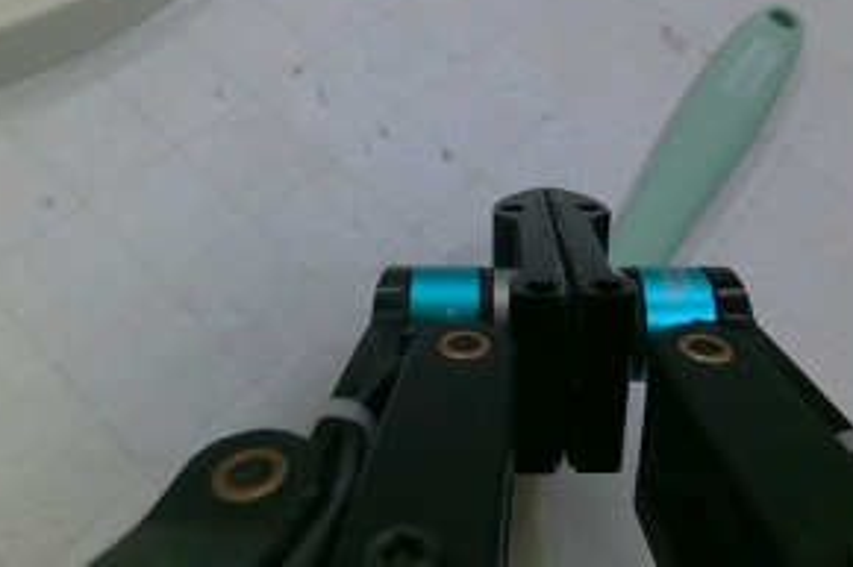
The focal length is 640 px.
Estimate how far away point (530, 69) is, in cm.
15.4
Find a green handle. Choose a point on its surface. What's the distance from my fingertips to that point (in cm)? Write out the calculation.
Where the fingertips would meet: at (537, 256), depth ≈ 11.4 cm
Green handle: at (713, 127), depth ≈ 15.0 cm
Ahead = object depth - fingertip depth = 15.0 - 11.4 = 3.6 cm
Right of the fingertips ≈ 4.5 cm
Down from the fingertips ≈ -2.8 cm
Distance = √(ahead² + right² + down²) = √(3.6² + 4.5² + (-2.8)²) = 6.4 cm
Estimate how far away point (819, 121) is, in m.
0.159
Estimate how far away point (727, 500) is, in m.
0.054
